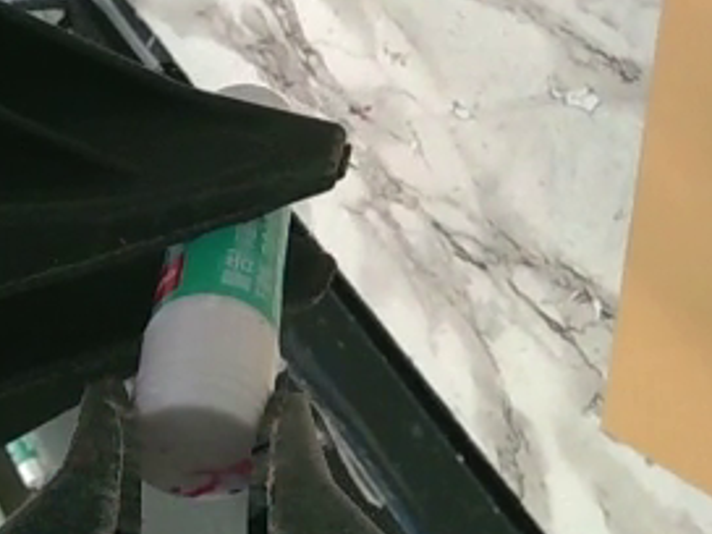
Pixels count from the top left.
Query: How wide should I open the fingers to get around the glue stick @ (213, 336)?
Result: 1.9 cm.
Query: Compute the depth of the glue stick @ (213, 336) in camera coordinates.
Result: 14.2 cm.
